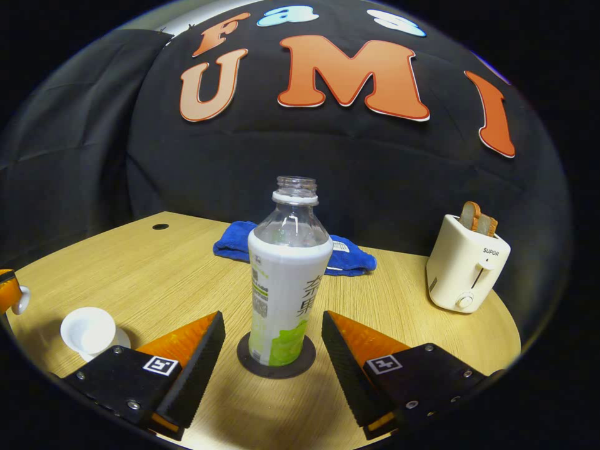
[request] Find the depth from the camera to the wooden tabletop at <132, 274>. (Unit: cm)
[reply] 27.0 cm
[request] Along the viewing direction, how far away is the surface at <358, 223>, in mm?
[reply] 458 mm
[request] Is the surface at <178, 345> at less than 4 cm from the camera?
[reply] no
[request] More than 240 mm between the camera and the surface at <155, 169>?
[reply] yes
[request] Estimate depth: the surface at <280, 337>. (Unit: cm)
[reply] 14.2 cm
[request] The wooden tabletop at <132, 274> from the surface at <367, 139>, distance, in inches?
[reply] 21.9 in
